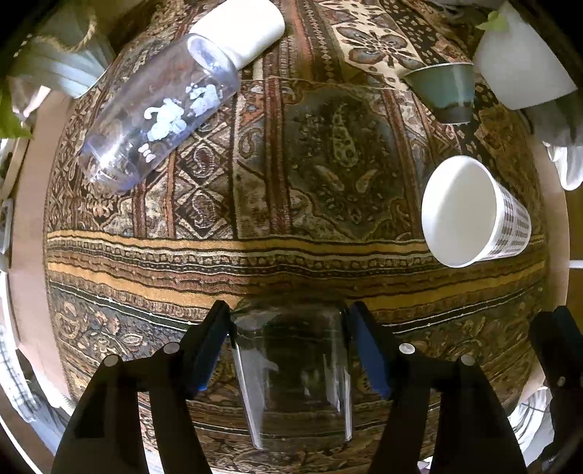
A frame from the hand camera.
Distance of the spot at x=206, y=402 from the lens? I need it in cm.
That's 14.6 centimeters.
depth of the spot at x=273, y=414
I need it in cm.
Estimated at 9.3 centimeters.
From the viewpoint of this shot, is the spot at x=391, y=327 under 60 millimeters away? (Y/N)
N.
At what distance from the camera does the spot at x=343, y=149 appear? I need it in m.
Its depth is about 0.151 meters.
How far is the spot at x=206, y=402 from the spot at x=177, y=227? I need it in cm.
roughly 14.5 centimeters
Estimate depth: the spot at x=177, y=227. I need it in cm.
It's 14.9 centimeters away.
